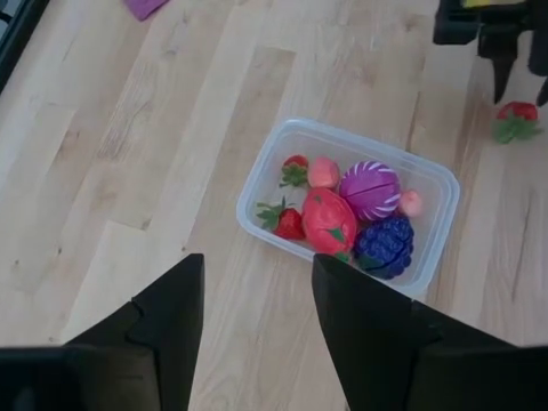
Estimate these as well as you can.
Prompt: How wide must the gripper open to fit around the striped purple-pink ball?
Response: I'd put it at 4.7 centimetres.

